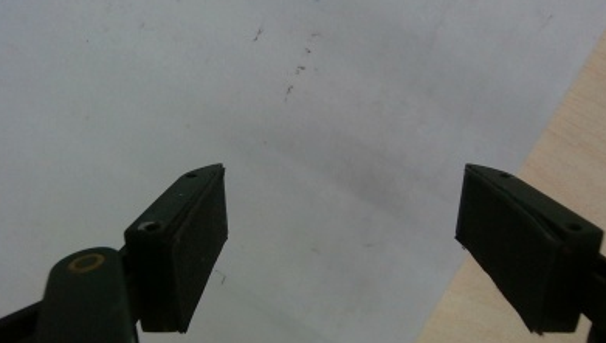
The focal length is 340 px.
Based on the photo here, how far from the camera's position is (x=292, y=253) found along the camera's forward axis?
177 millimetres

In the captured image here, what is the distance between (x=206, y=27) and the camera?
0.172m

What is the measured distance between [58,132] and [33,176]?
0.030 metres

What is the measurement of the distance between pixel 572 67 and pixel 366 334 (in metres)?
0.162

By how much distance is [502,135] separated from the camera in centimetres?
15.6

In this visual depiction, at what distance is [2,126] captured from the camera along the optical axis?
7.68 inches

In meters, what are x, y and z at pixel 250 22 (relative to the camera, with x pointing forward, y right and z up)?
(0.168, -0.026, 0.075)

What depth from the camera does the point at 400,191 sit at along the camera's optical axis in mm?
166

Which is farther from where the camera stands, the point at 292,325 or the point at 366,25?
the point at 292,325

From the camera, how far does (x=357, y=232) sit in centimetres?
17.1

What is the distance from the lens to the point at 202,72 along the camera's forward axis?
0.174 m

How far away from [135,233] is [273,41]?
12.8 cm

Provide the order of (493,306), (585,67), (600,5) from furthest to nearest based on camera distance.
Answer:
(493,306)
(585,67)
(600,5)

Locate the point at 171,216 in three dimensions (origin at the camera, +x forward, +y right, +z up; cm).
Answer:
(7.2, -2.8, -0.9)

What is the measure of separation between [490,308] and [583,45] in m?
0.141

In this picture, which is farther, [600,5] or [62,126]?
[62,126]

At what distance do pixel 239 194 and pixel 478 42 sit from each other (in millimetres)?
138

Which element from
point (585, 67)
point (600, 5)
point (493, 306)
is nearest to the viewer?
point (600, 5)

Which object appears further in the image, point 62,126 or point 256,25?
point 62,126

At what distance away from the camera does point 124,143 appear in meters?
0.185

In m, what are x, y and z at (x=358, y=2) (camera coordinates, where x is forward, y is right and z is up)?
(0.160, 0.027, 0.081)

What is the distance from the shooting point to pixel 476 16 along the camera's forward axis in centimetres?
15.2

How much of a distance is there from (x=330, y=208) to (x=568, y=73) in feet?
0.415
